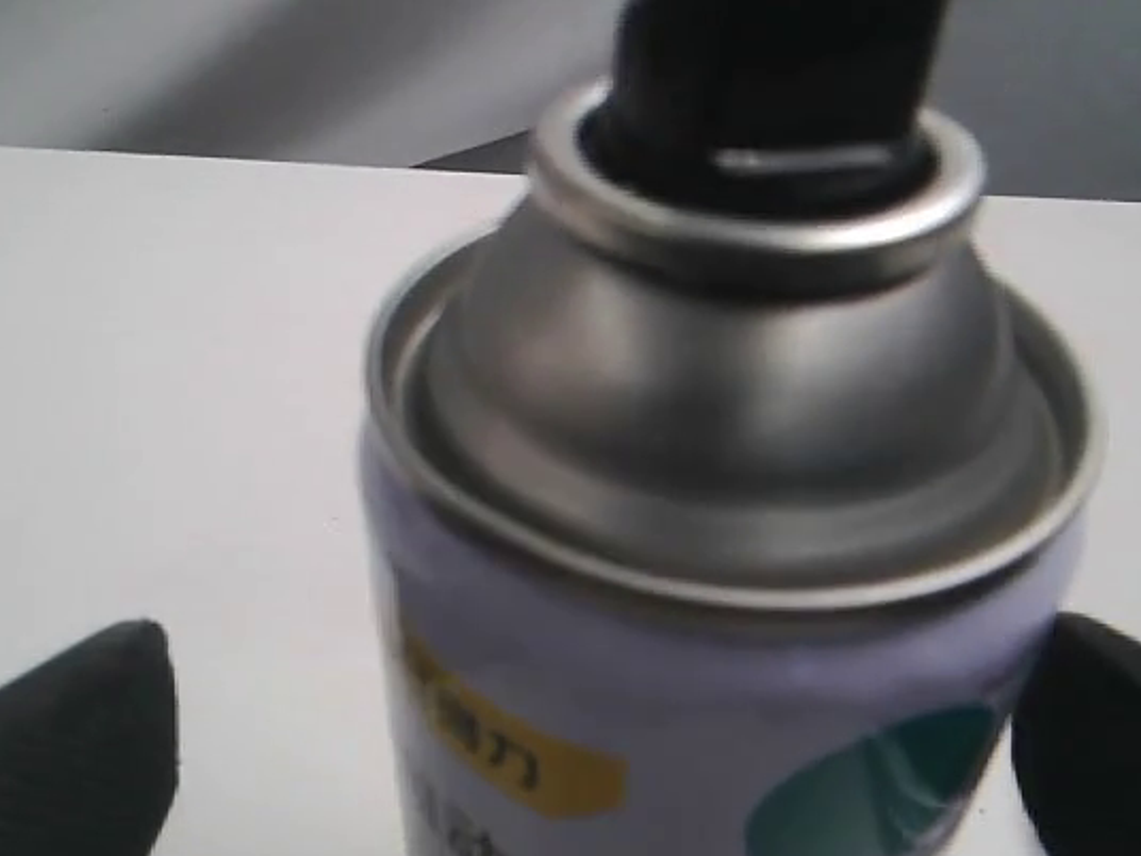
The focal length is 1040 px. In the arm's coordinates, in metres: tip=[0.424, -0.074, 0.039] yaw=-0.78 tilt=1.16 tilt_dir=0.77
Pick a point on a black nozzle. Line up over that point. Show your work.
Black nozzle: at (758, 101)
Where the gripper would land: (606, 732)
Offset right in the image ≈ 0.005 m
Offset up in the image ≈ -0.001 m
Image right, in the arm's axes = (cos(yaw), sin(yaw)) = (cos(-0.78), sin(-0.78)) = (0.711, -0.703)
Image up, in the arm's axes = (-sin(yaw), cos(yaw)) = (0.703, 0.711)
Move = offset right · image right + offset up · image up = 0.005 · (0.711, -0.703) + (-0.001) · (0.703, 0.711) = (0.003, -0.004) m
New position = tip + move = (0.424, -0.074) + (0.003, -0.004) = (0.427, -0.078) m
Length of the move = √(0.003² + (-0.004)²) = 0.005 m
Lined up before the move (within 0.02 m)? 0.005 < 0.02, so yes
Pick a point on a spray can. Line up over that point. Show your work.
Spray can: at (731, 467)
Where the gripper would land: (606, 732)
Offset right in the image ≈ 0.004 m
Offset up in the image ≈ -0.016 m (measured parallel to the ground, though from here the point appears above the landing spot)
Image right, in the arm's axes = (cos(yaw), sin(yaw)) = (cos(-0.78), sin(-0.78)) = (0.711, -0.703)
Image up, in the arm's axes = (-sin(yaw), cos(yaw)) = (0.703, 0.711)
Move = offset right · image right + offset up · image up = 0.004 · (0.711, -0.703) + (-0.016) · (0.703, 0.711) = (-0.008, -0.014) m
New position = tip + move = (0.424, -0.074) + (-0.008, -0.014) = (0.416, -0.088) m
Length of the move = √((-0.008)² + (-0.014)²) = 0.016 m
Lined up before the move (within 0.02 m)? 0.016 < 0.02, so yes
